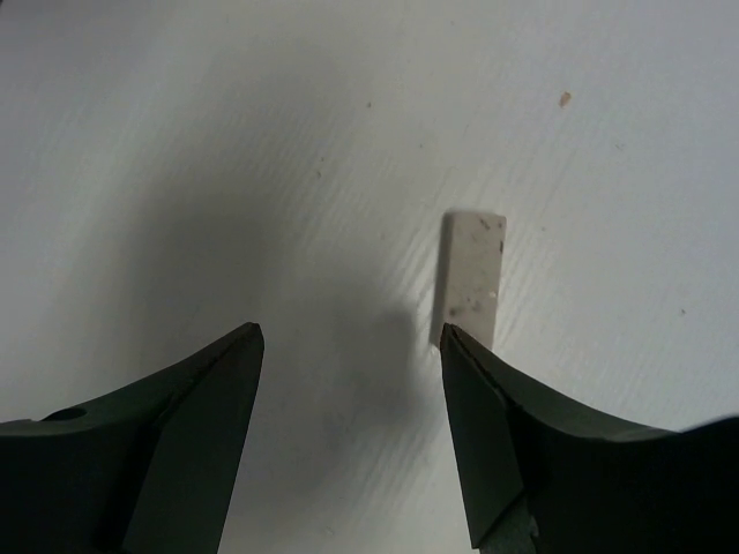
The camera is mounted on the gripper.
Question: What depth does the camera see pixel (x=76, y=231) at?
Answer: About 17.0 centimetres from the camera.

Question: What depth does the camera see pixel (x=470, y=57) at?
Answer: About 17.5 centimetres from the camera.

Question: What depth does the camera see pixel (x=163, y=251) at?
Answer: About 17.2 centimetres from the camera.

